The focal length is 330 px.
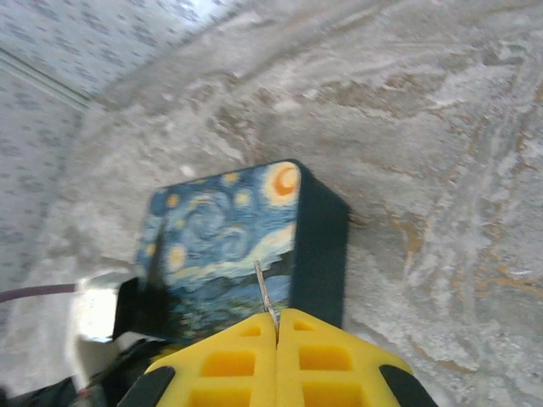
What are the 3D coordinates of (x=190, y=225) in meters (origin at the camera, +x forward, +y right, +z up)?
(0.265, -0.066, -0.018)

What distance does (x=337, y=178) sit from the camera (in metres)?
0.292

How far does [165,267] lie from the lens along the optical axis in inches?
10.56

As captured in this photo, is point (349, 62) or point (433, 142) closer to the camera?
point (433, 142)

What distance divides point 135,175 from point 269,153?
0.264m

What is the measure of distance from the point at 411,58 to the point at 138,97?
49.7cm

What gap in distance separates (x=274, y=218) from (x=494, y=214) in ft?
0.464

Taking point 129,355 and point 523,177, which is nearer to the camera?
point 523,177

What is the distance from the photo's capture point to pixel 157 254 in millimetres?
280

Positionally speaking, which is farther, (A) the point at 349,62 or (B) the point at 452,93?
(A) the point at 349,62

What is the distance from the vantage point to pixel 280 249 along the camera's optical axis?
20.6cm

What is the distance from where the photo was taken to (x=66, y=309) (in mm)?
496

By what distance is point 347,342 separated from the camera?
7.2cm

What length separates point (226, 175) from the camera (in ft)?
0.840

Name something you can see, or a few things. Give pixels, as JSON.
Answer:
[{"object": "key", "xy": [265, 292]}]

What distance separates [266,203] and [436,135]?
0.467ft

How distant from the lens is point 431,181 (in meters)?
0.242

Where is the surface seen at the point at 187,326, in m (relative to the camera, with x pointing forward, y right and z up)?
(0.232, -0.060, -0.087)
